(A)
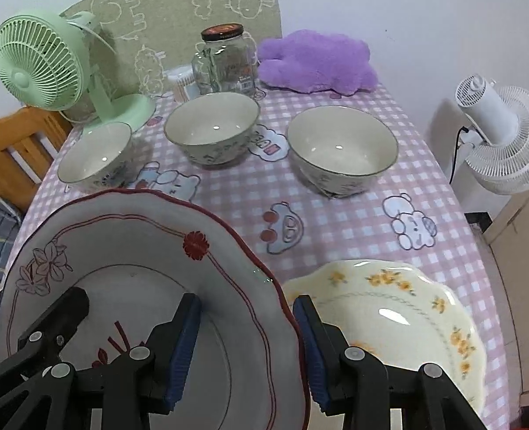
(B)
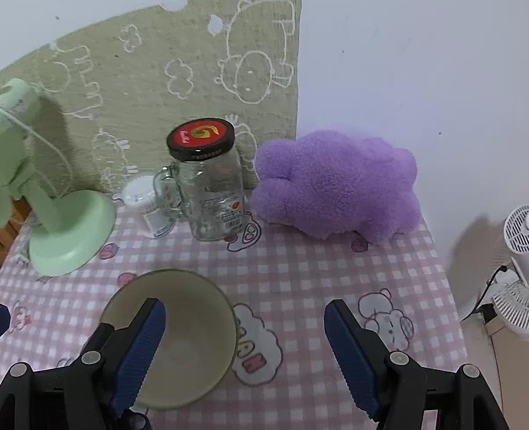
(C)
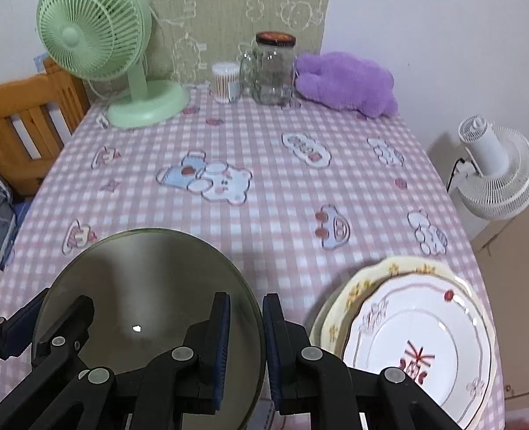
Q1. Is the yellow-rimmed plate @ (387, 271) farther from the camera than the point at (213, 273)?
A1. yes

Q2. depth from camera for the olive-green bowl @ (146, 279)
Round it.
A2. 15 cm

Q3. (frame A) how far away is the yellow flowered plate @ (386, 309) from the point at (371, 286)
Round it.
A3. 3 cm

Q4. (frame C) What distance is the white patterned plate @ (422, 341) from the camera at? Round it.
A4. 22 cm

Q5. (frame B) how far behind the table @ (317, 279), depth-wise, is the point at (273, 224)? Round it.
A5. 6 cm

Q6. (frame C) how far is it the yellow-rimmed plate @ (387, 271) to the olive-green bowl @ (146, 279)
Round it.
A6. 22 cm

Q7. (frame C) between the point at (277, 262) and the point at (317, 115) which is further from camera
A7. the point at (317, 115)

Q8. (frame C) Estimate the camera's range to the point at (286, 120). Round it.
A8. 48 cm

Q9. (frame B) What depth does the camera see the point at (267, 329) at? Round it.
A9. 27 cm

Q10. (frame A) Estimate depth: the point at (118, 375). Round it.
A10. 6 cm

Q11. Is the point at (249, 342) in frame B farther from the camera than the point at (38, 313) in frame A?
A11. yes

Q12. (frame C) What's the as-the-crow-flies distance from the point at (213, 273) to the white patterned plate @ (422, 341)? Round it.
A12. 23 cm

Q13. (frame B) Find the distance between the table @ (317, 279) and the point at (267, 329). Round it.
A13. 8 cm

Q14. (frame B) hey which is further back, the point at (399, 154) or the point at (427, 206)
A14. the point at (427, 206)

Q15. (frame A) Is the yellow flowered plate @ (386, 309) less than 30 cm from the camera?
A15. yes

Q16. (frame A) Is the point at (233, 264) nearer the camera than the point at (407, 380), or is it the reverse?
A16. the point at (407, 380)

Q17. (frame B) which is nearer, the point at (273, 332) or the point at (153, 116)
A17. the point at (273, 332)

